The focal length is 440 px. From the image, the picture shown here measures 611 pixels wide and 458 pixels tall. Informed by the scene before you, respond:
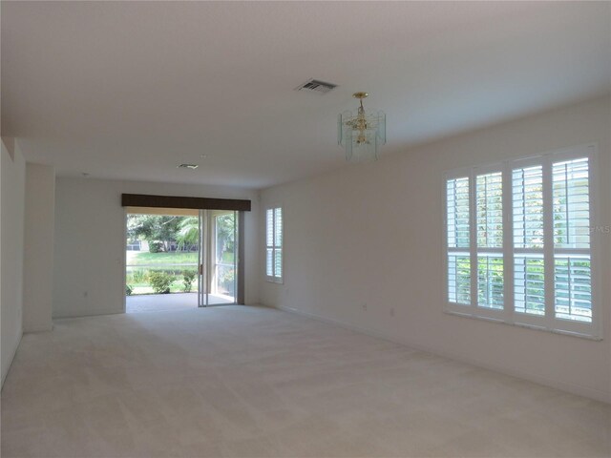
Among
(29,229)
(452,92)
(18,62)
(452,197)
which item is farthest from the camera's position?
(29,229)

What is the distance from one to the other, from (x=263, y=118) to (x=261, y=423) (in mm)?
2674

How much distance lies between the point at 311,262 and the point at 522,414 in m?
4.79

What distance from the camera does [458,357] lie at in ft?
16.0

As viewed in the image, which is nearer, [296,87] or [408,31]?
[408,31]

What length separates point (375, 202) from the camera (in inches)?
247

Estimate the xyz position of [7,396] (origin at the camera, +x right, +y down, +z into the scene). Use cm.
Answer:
(-251, 141, 369)

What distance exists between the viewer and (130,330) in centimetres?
655

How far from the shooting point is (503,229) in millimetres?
4410

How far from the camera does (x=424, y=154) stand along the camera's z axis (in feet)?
17.7

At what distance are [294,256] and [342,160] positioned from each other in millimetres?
2569

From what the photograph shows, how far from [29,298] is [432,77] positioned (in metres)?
6.27

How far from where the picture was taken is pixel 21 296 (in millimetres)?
5973

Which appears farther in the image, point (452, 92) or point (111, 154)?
point (111, 154)

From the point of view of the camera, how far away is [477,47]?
2.72 meters

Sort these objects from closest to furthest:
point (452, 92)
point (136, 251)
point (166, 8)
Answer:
point (166, 8) → point (452, 92) → point (136, 251)

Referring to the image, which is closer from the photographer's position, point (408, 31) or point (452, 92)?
point (408, 31)

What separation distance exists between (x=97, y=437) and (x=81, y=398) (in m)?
0.87

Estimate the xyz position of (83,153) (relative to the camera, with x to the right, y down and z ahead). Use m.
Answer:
(-2.90, -0.99, 5.74)

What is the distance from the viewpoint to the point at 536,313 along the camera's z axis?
4.10m

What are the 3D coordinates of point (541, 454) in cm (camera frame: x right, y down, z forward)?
(146, 140, 272)

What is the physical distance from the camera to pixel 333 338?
19.9 ft

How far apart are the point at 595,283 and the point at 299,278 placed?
5197mm
